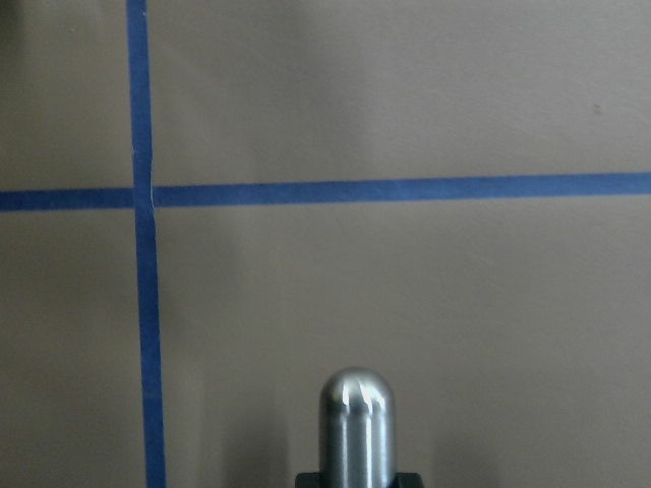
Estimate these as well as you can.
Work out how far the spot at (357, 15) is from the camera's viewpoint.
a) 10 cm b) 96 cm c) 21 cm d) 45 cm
c) 21 cm

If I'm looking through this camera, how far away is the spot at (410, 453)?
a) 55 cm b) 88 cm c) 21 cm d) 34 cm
c) 21 cm

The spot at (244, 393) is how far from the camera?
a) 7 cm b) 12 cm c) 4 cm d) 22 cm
d) 22 cm

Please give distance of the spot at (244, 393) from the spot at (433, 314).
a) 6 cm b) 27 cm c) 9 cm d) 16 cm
c) 9 cm

